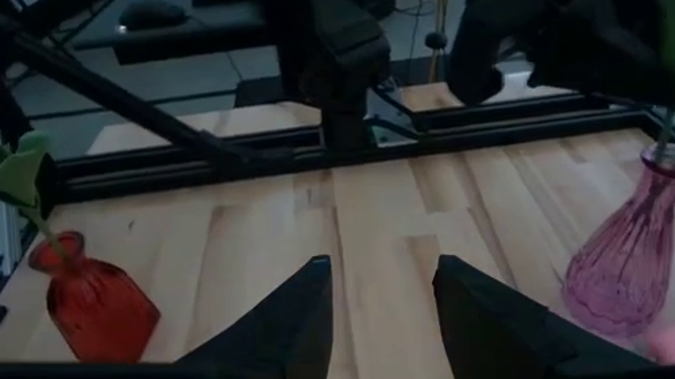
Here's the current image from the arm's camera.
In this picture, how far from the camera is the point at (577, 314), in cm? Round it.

About 34 centimetres.

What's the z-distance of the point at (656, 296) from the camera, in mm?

Depth: 300 millimetres.

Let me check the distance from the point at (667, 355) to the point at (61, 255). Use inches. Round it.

I'd say 17 inches.

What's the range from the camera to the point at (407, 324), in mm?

Depth: 352 millimetres.

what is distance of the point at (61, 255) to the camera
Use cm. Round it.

The depth is 30 centimetres.

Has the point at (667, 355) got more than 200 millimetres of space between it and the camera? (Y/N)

Y

